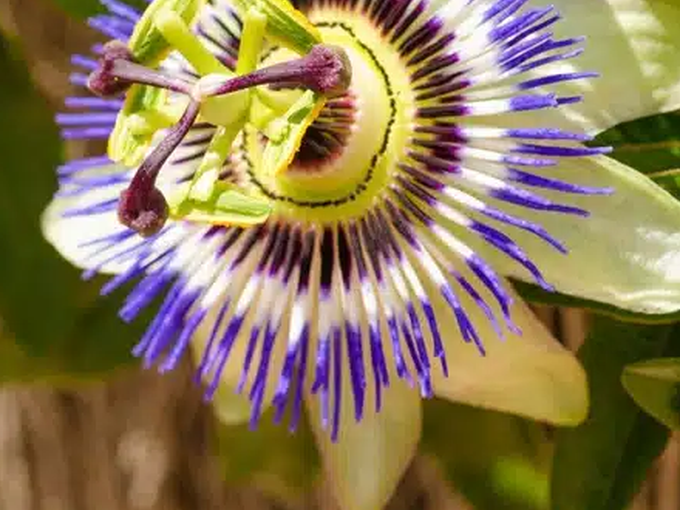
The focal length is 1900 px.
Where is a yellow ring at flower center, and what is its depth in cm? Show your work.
Location: (363, 136)
Endpoints: (314, 221), (384, 37)
Apparent span = √((384 - 314)² + (221 - 37)²) = 197 px
Real span ≈ 2.2 cm
Depth = focal length · real span / apparent span = 1900 · 2.2 / 197 = 21.2 cm
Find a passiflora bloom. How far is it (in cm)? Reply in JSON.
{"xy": [385, 133], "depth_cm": 20.7}
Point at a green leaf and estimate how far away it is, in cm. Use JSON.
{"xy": [0, 184], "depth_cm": 26.5}
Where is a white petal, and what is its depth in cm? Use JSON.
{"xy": [639, 54], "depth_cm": 19.1}
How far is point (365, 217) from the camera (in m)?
0.207
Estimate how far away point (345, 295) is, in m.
0.202
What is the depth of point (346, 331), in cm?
20.0
